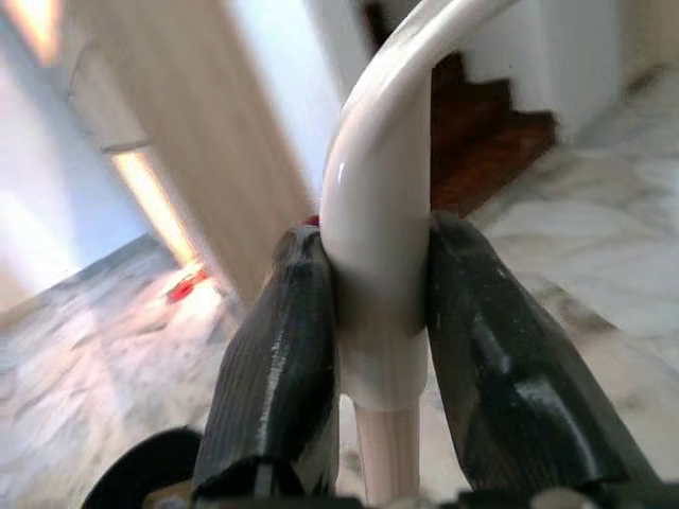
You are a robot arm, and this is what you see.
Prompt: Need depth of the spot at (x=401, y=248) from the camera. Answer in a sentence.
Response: It's 7.8 centimeters away.

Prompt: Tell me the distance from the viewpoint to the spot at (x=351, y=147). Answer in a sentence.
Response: I'd say 7.0 centimeters.

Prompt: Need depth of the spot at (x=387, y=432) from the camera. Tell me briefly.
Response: Around 10.9 centimeters.

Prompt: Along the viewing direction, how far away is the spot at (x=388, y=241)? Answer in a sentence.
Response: That's 7.6 centimeters.

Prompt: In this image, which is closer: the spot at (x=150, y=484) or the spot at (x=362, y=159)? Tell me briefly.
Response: Closer: the spot at (x=362, y=159)

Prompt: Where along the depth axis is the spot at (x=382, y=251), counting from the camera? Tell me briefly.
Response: Estimated at 7.7 centimeters.

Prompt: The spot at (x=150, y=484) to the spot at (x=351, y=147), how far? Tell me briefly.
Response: Just about 107.8 centimeters.

